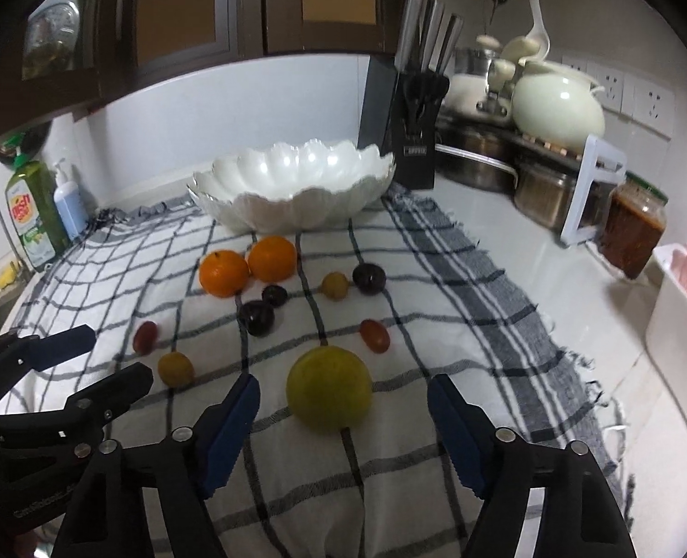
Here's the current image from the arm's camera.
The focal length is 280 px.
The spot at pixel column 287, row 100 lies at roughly 47 cm from the camera.
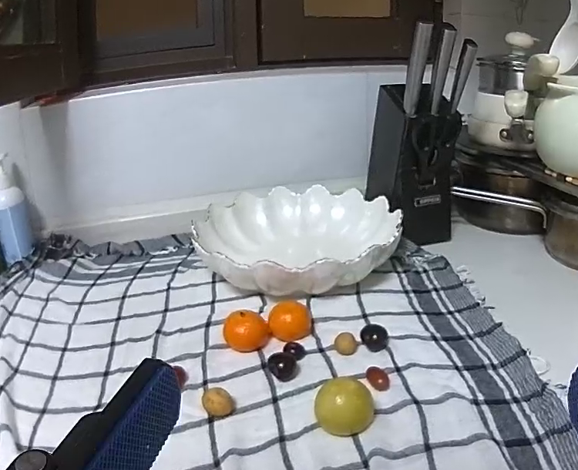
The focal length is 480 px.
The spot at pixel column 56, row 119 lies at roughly 70 cm from the camera.
